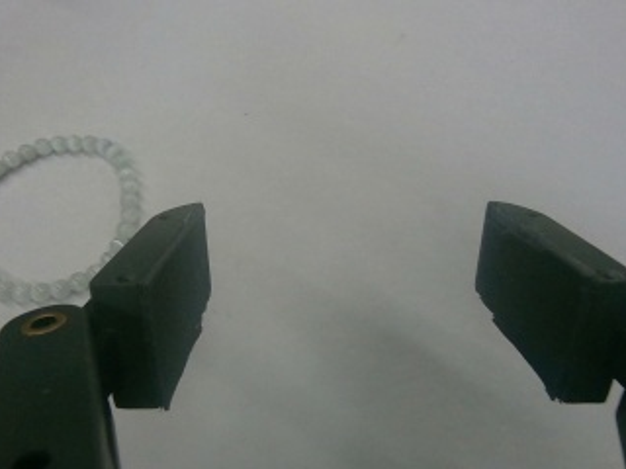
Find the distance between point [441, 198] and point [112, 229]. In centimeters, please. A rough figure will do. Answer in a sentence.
Point [441, 198] and point [112, 229] are 12 cm apart.

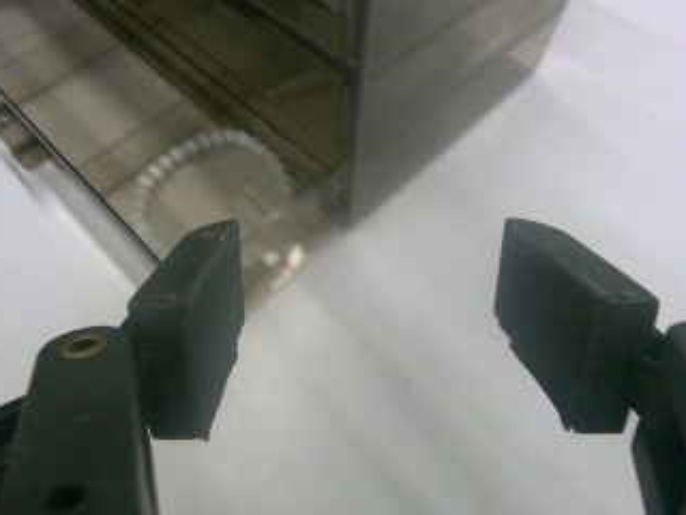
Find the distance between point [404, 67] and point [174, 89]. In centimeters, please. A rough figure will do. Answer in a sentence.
Point [404, 67] and point [174, 89] are 13 cm apart.

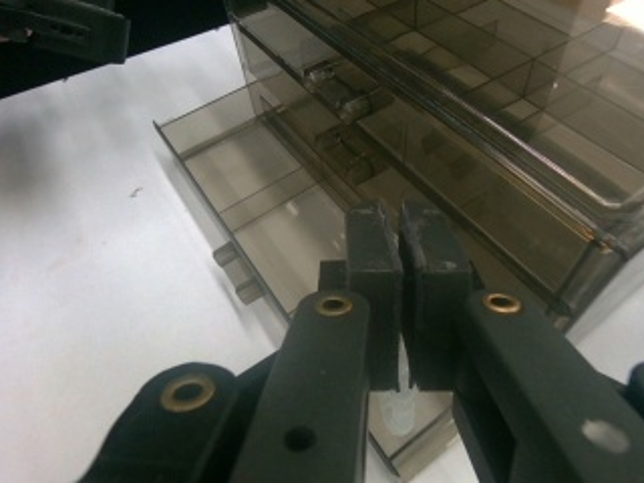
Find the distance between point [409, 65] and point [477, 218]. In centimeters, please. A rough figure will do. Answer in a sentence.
Point [409, 65] and point [477, 218] are 6 cm apart.

